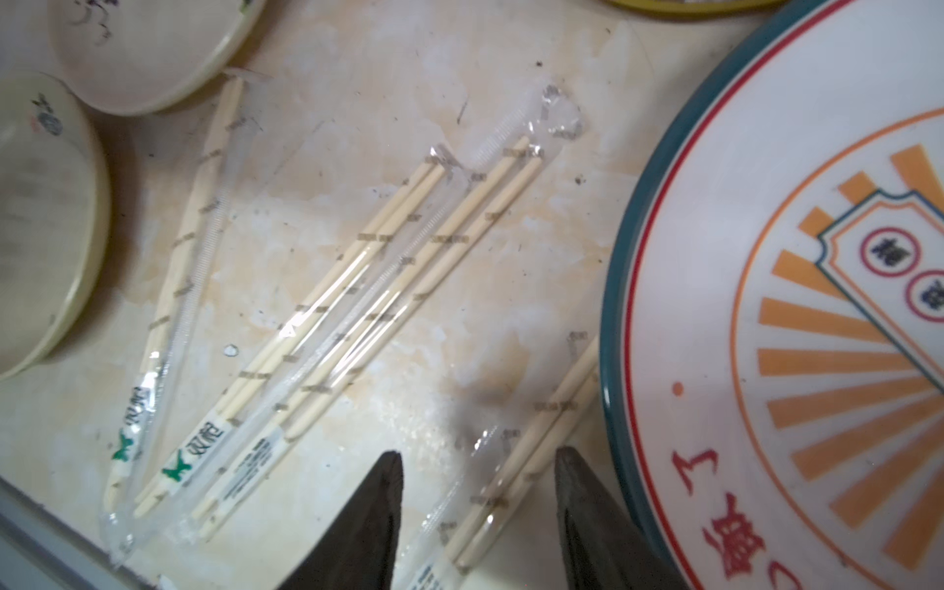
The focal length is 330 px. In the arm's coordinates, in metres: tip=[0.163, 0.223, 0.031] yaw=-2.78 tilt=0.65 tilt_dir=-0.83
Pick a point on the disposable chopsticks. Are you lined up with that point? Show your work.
Disposable chopsticks: pixel (537, 433)
Going straight down, the gripper lands at: (494, 452)
Gap right in the picture ≈ 0.015 m
Gap up in the picture ≈ 0.007 m
Picture right, in the arm's axes = (cos(yaw), sin(yaw)) = (cos(-2.78), sin(-2.78)) = (-0.935, -0.354)
Picture up, in the arm's axes = (-sin(yaw), cos(yaw)) = (0.354, -0.935)
Move = gap right · picture right + gap up · picture up = 0.015 · (-0.935, -0.354) + 0.007 · (0.354, -0.935) = (-0.012, -0.012) m
Target = tip + move = (0.163, 0.223) + (-0.012, -0.012) = (0.151, 0.211) m
Distance to move = √((-0.012)² + (-0.012)²) = 0.017 m
Lined up (within 0.02 m)? 0.017 < 0.02, so yes
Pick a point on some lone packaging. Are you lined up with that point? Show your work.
Lone packaging: pixel (456, 505)
Going straight down, the gripper lands at: (494, 452)
Gap right in the picture ≈ -0.014 m
Gap up in the picture ≈ -0.018 m
Picture right, in the arm's axes = (cos(yaw), sin(yaw)) = (cos(-2.78), sin(-2.78)) = (-0.935, -0.354)
Picture up, in the arm's axes = (-sin(yaw), cos(yaw)) = (0.354, -0.935)
Move = gap right · picture right + gap up · picture up = -0.014 · (-0.935, -0.354) + (-0.018) · (0.354, -0.935) = (0.007, 0.022) m
Target = tip + move = (0.163, 0.223) + (0.007, 0.022) = (0.170, 0.245) m
Distance to move = √(0.007² + 0.022²) = 0.023 m
Lined up (within 0.02 m)? 0.023 ≥ 0.02, so no
